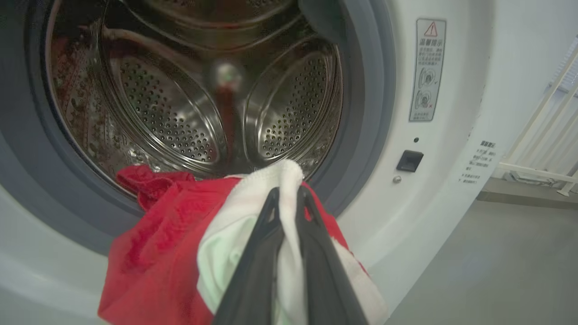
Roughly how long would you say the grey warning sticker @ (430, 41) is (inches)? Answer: 2.9 in
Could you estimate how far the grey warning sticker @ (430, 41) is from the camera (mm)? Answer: 149 mm
